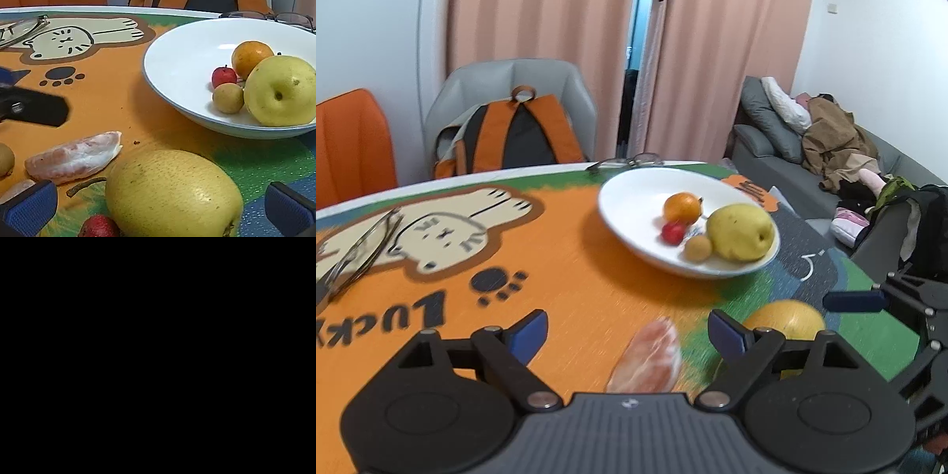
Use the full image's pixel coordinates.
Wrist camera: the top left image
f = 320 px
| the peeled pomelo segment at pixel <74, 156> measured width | 2.7 cm. |
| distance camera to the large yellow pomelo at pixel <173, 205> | 14.5 cm. |
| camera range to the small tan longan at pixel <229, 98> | 26.2 cm. |
